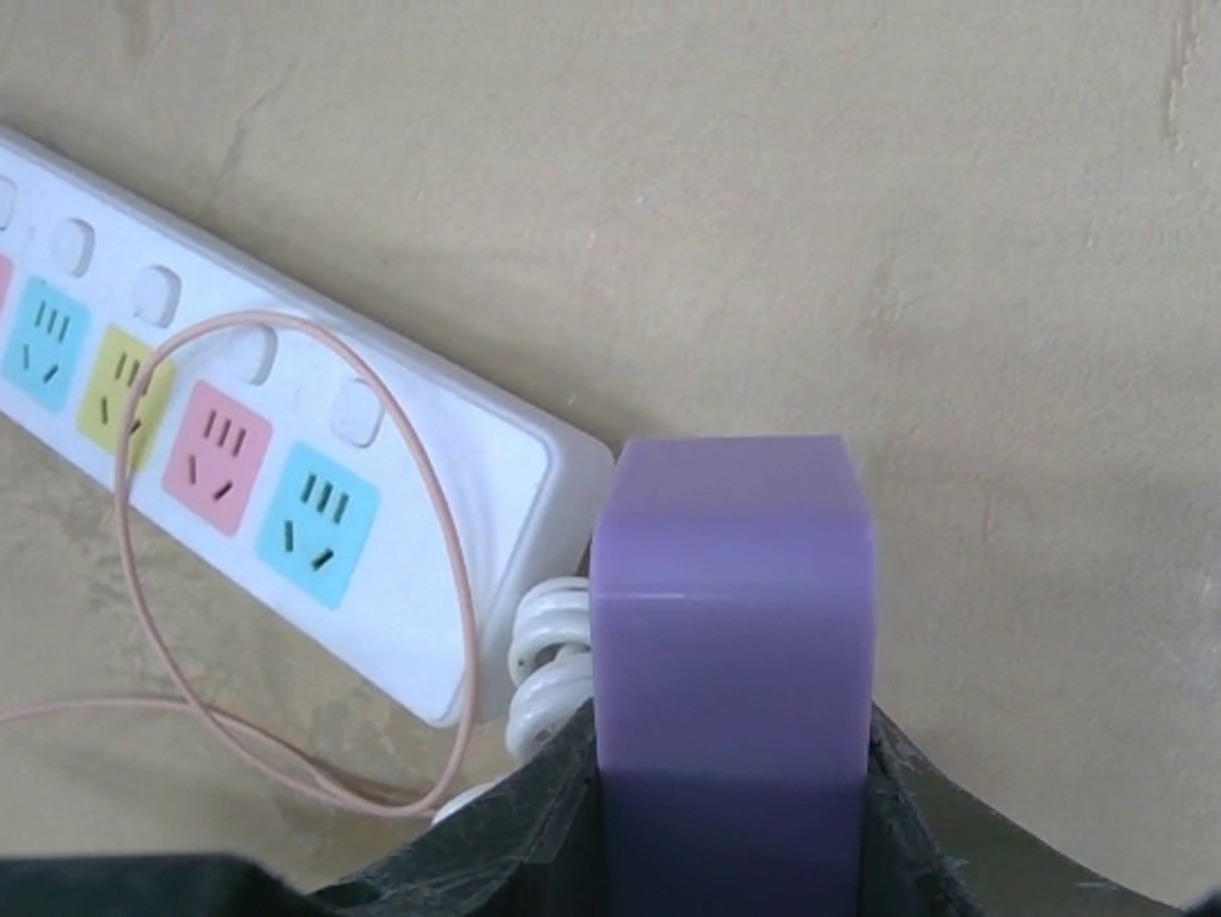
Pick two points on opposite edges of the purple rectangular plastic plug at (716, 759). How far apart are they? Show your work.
True span ≈ 3.0 cm
Edges: (600, 759), (863, 759)
Span in pixels = 863 - 600 = 263 px
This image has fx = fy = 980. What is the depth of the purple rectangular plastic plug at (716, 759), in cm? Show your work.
Distance from the camera = focal length · true span / span in pixels = 980 · 3.0 / 263 = 11.2 cm
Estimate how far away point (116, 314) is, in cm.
28.8
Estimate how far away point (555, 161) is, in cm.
27.5
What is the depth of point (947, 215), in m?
0.24
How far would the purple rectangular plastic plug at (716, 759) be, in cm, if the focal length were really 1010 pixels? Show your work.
Distance from the camera = focal length · true span / span in pixels = 1010 · 3.0 / 263 = 11.5 cm
